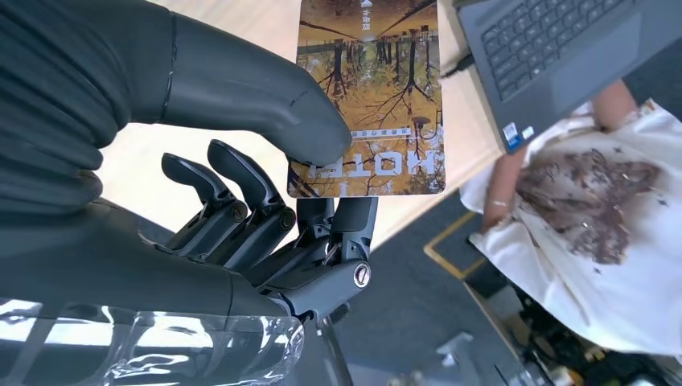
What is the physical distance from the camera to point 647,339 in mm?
625

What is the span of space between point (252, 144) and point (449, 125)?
0.809 ft

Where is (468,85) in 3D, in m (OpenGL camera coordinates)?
(0.153, 0.133, -0.411)

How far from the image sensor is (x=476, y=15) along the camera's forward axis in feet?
1.134

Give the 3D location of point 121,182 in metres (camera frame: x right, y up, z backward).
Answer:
(-0.221, 0.015, -0.348)

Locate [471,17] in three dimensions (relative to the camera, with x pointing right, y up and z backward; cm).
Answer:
(13.3, 18.1, -34.5)

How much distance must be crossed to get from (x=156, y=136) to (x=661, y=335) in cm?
85.4

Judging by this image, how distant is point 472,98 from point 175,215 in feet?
1.254

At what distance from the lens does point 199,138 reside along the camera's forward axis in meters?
0.347

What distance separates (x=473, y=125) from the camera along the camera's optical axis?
455 mm

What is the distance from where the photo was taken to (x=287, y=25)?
30.6 centimetres

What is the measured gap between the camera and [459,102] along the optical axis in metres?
0.423

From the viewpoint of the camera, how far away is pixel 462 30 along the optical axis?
36.3cm

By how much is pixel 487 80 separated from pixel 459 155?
0.112 metres

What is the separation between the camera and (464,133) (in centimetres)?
45.8

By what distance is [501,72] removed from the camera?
40.1 cm
